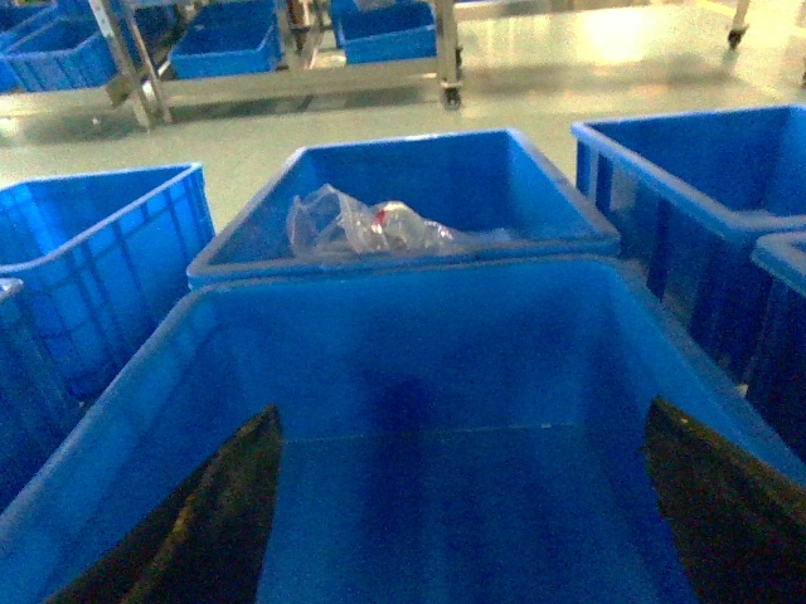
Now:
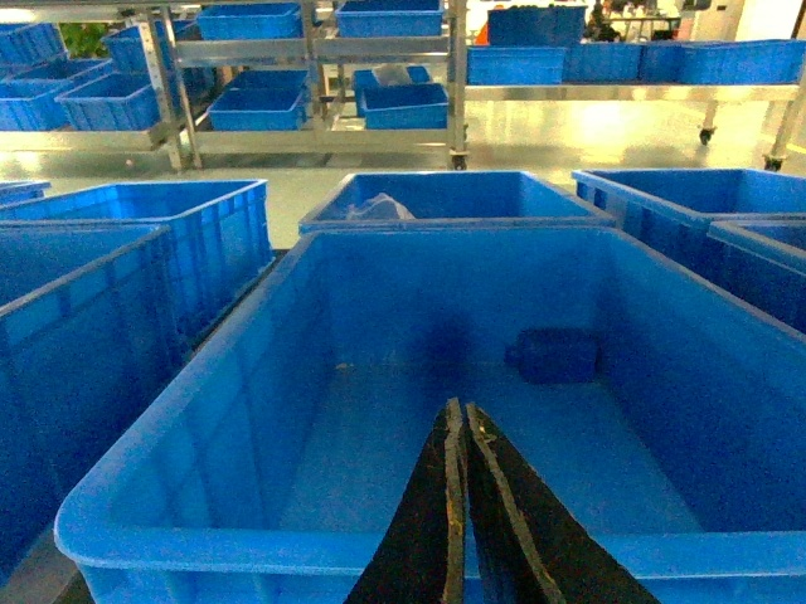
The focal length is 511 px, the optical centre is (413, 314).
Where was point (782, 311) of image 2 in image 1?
out of view
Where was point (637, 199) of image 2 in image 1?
[653, 181]
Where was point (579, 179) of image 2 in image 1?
[580, 137]
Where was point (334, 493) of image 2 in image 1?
out of view
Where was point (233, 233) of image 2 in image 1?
[152, 247]
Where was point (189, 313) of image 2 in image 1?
[88, 368]
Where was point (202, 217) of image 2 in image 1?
[91, 246]
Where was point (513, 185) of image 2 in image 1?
[499, 153]
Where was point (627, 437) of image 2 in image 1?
[634, 575]
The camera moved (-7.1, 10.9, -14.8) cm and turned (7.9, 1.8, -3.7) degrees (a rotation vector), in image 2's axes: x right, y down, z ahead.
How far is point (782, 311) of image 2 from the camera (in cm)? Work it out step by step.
Match in image 1: out of view, so can't triangulate
Depth by eye: about 42.7 cm
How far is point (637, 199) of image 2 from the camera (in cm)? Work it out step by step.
Match in image 1: (653, 181)
Lens distortion: small
With the camera's turn undone = (653, 181) rotated by (-7.9, -1.8, 3.7) degrees = (634, 270)
Disparity in y = 270 - 199 = 71 px
Pixels from centre = 270 - 314 = -44 px
Depth = (focal length * move down - pixels from centre * move ahead) / disparity = (511 * 10.9 - (-44) * (-14.8)) / 71 = (5569.9 - 651.2) / 71 = 4918.7 / 71 = 69.3 cm
